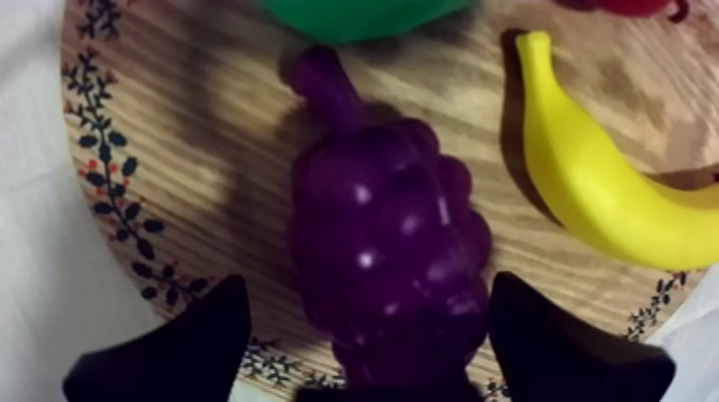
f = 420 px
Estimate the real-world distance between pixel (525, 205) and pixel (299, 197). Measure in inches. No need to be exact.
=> 4
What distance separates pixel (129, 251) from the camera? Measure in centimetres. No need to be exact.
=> 14
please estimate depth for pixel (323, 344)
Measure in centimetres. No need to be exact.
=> 16
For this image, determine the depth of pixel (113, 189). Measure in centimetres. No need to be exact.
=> 13
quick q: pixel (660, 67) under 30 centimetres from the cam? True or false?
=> true
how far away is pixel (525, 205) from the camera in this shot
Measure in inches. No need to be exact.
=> 6
